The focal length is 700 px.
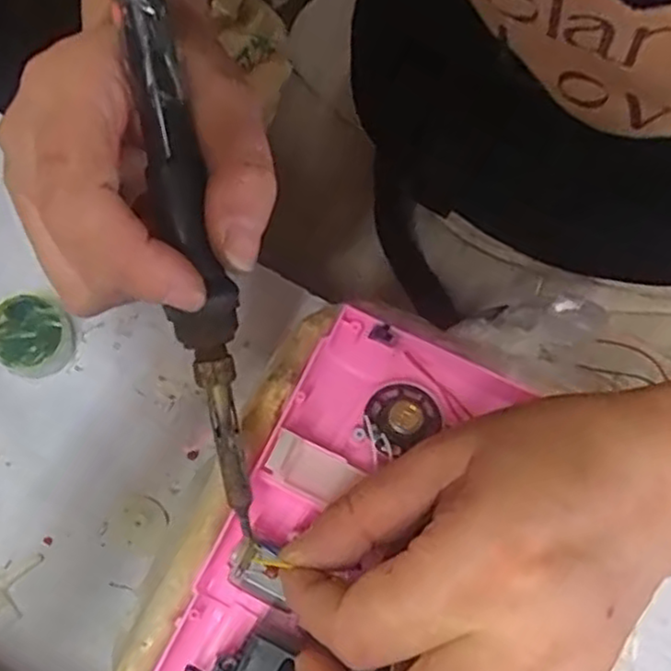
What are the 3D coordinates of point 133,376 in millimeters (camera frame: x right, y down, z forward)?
(-89, 19, 293)

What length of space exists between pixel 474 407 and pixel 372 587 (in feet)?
0.371

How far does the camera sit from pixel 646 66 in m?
0.242

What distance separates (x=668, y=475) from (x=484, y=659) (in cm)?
7.5

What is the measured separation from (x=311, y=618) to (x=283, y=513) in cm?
6.6

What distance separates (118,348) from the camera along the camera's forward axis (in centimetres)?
29.7

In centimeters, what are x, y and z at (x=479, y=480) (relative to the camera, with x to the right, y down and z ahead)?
(3.7, 3.9, 18.9)

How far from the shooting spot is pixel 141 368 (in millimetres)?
295

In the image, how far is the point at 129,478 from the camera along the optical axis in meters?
0.276

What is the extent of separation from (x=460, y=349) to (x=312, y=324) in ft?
0.187

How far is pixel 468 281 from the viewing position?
0.405 meters

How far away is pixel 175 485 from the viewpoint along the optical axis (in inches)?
10.92

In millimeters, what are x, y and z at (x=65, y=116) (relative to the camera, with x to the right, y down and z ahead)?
(-71, -56, 183)

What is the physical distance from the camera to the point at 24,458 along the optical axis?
0.898 feet

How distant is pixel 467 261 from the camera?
40.9 centimetres

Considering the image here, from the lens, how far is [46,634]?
250 millimetres

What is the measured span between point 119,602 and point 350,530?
0.114m
